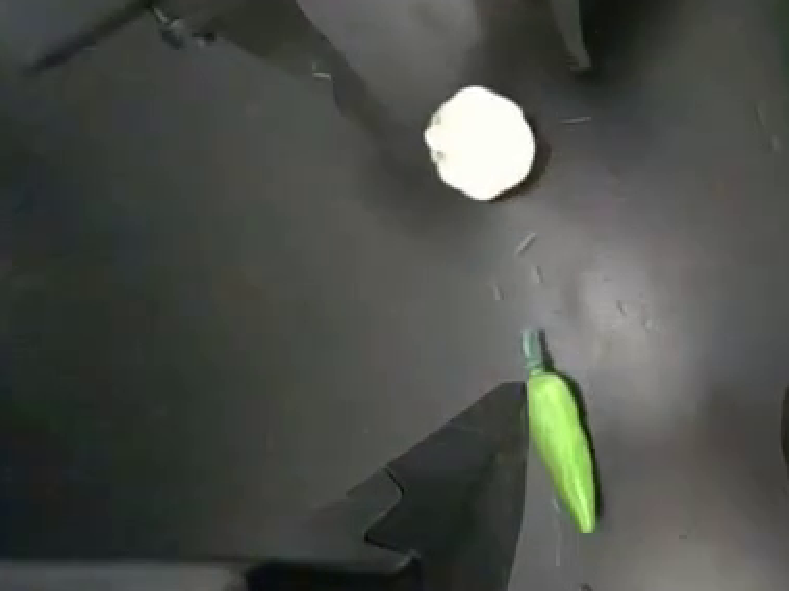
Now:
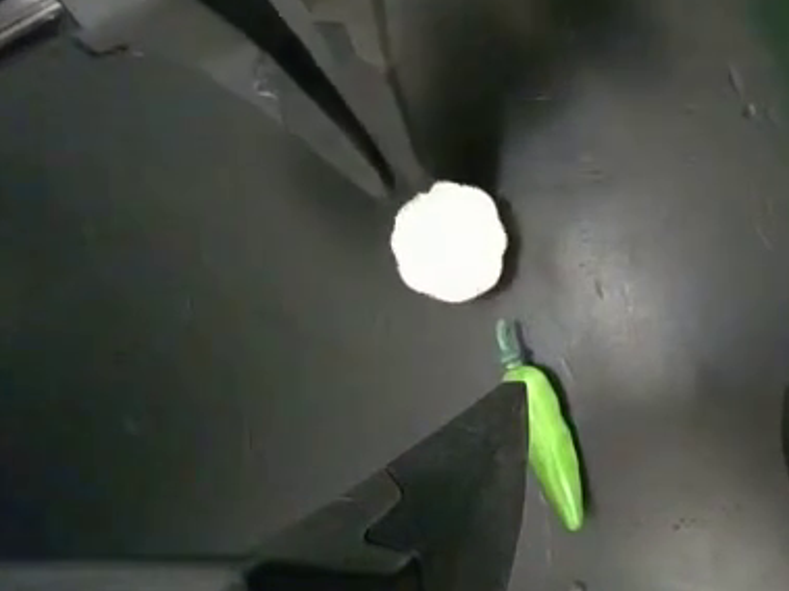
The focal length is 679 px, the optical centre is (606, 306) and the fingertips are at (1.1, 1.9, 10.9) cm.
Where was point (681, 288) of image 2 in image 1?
[698, 307]
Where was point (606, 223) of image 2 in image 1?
[630, 242]
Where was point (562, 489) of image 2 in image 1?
[576, 494]
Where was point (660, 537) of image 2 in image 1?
[666, 545]
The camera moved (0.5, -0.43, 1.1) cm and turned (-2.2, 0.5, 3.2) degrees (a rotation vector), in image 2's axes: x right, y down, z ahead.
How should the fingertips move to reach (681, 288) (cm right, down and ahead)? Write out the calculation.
Match in image 1: (698, 307)
Lens distortion: small
With the camera's turn undone = (698, 307) rotated by (2.2, -0.5, -3.2) degrees = (691, 276)
Shift in y = 276 - 288 = -12 px
Pixels from centre = 276 - 306 = -30 px
Depth = (focal length * move down - pixels from centre * move ahead) / shift = (679 * (-0.43) - (-30) * 1.1) / (-12) = (-291.97 - (-33)) / (-12) = -258.97 / (-12) = 21.6 cm
Right of the camera = (x - centre x) * depth / focal length = (681 - 606) * 21.6 / 679 = 2.4 cm
Down from the camera = (y - centre y) * depth / focal length = (288 - 306) * 21.6 / 679 = -0.6 cm
From the fingertips = (right, down, depth) - fingertips = (2.4, -0.6, 21.6) - (1.1, 1.9, 10.9) = (1.3, -2.5, 10.7) cm
Between the fingers? no
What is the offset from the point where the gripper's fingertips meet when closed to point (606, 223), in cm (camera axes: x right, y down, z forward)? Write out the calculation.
Match in image 1: (630, 242)
Lens distortion: small
With the camera's turn undone = (630, 242) rotated by (2.2, -0.5, -3.2) degrees = (620, 215)
Shift in x = 620 - 606 = 14 px
Pixels from centre = 620 - 606 = 14 px
Depth = (focal length * move right - pixels from centre * move ahead) / shift = (679 * 0.5 - 14 * 1.1) / 14 = (339.5 - 15.4) / 14 = 324.1 / 14 = 23.2 cm
Right of the camera = (x - centre x) * depth / focal length = (606 - 606) * 23.2 / 679 = 0.0 cm
Down from the camera = (y - centre y) * depth / focal length = (223 - 306) * 23.2 / 679 = -2.8 cm
From the fingertips = (right, down, depth) - fingertips = (0.0, -2.8, 23.2) - (1.1, 1.9, 10.9) = (-1.1, -4.7, 12.3) cm
Between the fingers? no
